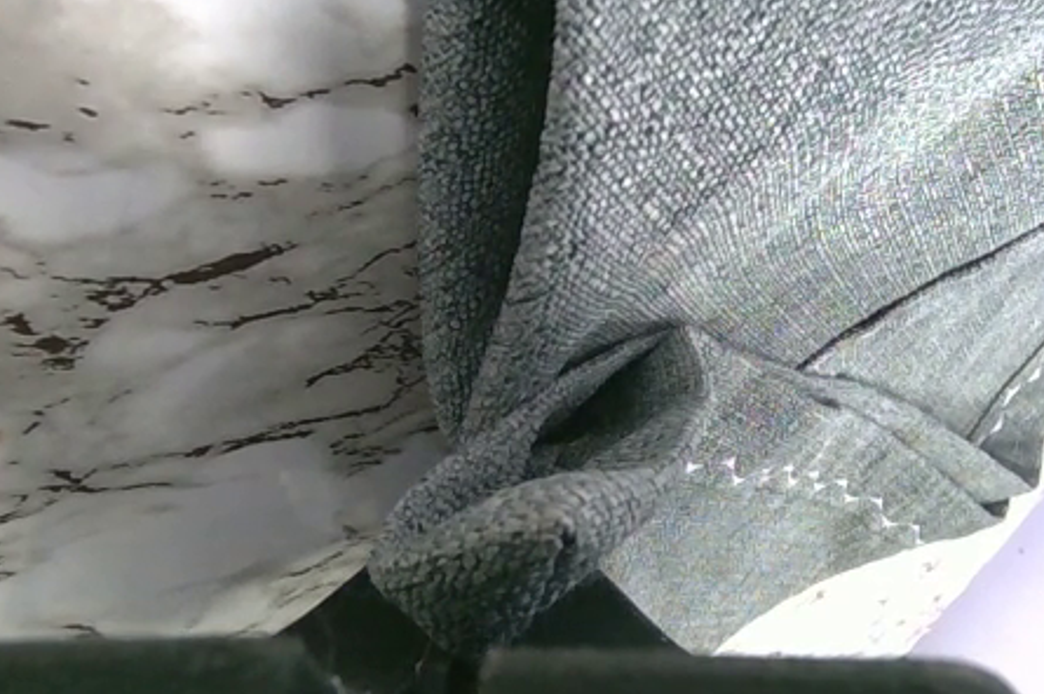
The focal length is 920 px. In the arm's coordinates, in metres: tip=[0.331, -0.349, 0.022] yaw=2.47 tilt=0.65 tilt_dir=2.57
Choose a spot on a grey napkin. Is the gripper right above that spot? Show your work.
Grey napkin: pixel (819, 127)
Spot straight below the gripper: (478, 462)
Error right in the picture ≈ 0.037 m
Error up in the picture ≈ 0.061 m
Picture right, in the arm's axes = (cos(yaw), sin(yaw)) = (cos(2.47), sin(2.47)) = (-0.783, 0.622)
Picture up, in the arm's axes = (-sin(yaw), cos(yaw)) = (-0.622, -0.783)
Move = error right * picture right + error up * picture up = 0.037 * (-0.783, 0.622) + 0.061 * (-0.622, -0.783) = (-0.067, -0.025) m
Target = tip + move = (0.331, -0.349) + (-0.067, -0.025) = (0.264, -0.374) m
Distance to move = sqrt((-0.067)^2 + (-0.025)^2) = 0.072 m
Lined up (within 0.02 m)? 0.072 >= 0.02, so no
